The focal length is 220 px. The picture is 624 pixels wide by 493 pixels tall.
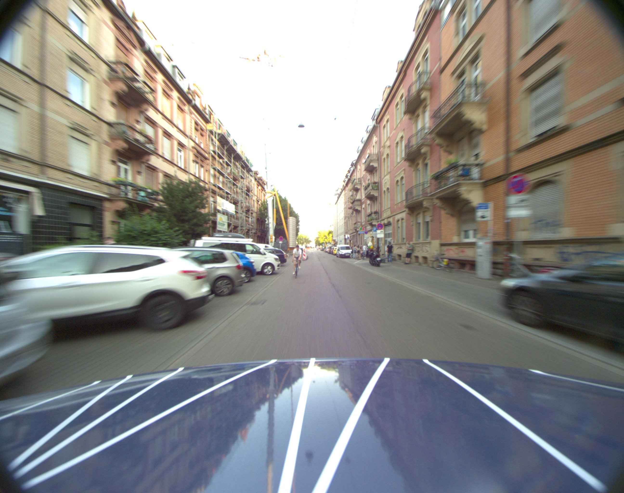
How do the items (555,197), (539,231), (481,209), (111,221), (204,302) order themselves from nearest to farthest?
(204,302), (555,197), (539,231), (481,209), (111,221)

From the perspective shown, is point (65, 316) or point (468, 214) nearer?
point (65, 316)

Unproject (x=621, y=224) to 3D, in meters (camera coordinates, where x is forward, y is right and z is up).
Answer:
(5.46, 7.67, 0.61)

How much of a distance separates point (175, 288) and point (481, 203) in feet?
37.7

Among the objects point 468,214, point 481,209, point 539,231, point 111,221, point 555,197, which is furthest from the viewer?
point 111,221

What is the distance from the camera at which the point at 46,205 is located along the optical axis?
998 centimetres

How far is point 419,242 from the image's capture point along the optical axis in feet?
51.1

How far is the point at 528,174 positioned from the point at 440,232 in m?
5.56

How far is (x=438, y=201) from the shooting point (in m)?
11.7

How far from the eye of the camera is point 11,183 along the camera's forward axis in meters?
8.92

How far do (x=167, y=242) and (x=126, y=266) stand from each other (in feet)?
35.6

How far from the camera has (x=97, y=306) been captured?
3.59 meters

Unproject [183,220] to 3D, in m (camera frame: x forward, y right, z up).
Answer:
(15.51, -9.21, 2.01)

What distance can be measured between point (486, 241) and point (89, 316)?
12.0m

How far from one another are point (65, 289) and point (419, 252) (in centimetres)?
1662

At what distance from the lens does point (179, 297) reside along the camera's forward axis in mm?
4191

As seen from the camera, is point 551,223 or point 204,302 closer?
point 204,302

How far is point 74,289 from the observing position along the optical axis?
350cm

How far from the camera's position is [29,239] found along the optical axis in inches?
376

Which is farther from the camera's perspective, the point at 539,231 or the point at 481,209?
the point at 481,209

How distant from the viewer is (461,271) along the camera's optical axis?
37.1ft

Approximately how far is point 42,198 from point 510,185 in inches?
715

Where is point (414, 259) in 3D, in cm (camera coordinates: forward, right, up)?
(1634, 759, -79)
